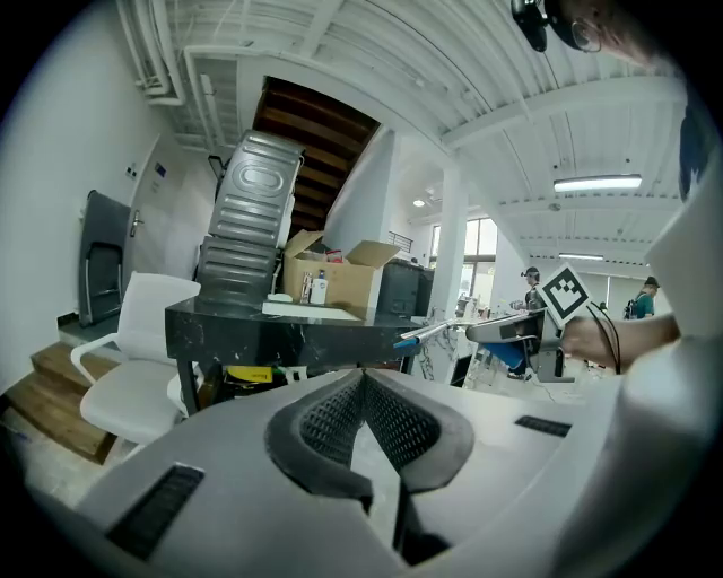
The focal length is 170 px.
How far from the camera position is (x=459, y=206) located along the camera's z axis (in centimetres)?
178.7

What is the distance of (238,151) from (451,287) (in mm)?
2322

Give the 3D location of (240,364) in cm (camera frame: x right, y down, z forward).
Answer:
(-38.1, 23.8, 43.9)

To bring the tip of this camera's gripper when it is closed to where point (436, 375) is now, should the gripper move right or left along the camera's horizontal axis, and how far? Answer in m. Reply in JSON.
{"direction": "right", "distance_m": 0.566}

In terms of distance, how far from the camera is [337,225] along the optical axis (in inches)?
102.78

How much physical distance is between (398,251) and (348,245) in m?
0.99

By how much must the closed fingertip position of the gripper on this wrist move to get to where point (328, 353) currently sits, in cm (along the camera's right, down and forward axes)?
(-13.2, 18.6, 47.5)

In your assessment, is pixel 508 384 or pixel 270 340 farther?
pixel 508 384

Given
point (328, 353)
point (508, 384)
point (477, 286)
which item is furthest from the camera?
point (477, 286)

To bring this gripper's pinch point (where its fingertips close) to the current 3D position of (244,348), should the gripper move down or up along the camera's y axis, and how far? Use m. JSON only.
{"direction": "down", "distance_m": 0.132}

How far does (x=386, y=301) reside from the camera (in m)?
1.74

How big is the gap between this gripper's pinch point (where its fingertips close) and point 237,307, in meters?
0.64

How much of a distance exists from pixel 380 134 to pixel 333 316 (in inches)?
91.88

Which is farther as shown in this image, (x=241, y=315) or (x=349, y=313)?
(x=349, y=313)

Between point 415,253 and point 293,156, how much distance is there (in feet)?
15.41

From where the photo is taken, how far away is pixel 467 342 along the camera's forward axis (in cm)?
120.8

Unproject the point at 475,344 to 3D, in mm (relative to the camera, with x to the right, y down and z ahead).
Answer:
(988, 506, 1306)

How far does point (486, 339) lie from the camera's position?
8.86 inches

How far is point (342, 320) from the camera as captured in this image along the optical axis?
2.302ft

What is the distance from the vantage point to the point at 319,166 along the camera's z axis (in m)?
1.96

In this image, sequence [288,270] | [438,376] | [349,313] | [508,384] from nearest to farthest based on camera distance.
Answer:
[349,313] < [288,270] < [438,376] < [508,384]

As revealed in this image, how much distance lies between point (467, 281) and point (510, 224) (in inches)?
157.47

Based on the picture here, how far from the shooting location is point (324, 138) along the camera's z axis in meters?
1.58

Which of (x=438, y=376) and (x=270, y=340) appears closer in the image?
(x=270, y=340)

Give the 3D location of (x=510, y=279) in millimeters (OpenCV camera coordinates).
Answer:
(5567, -310, 5286)

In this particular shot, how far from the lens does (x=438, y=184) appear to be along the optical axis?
2785 mm

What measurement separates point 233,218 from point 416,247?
5066 mm
